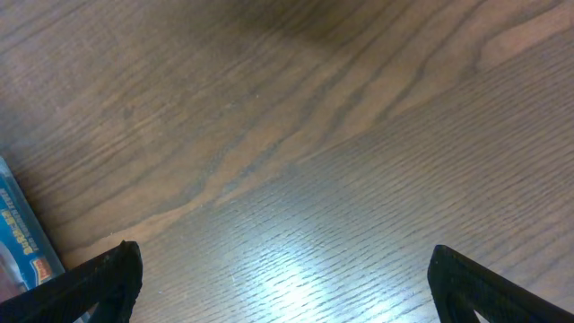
Can you tell me whether the point at column 31, row 58 or the point at column 48, row 295 is closer to the camera?
The point at column 48, row 295.
Work out how far the point at column 504, row 205 is from the camera's viewpoint. Say it as you would aloud.
Two hundred thirteen millimetres.
Need depth of the point at column 281, row 81 from the camera. Say it as you would aloud.
Two hundred twenty millimetres.
distance from camera to the point at column 99, row 119? Say it as you would aloud.
Two hundred forty millimetres.
In the actual world, the point at column 48, row 295 is how far from the point at column 369, row 150? Say it as you would aloud.
One hundred ninety-eight millimetres.
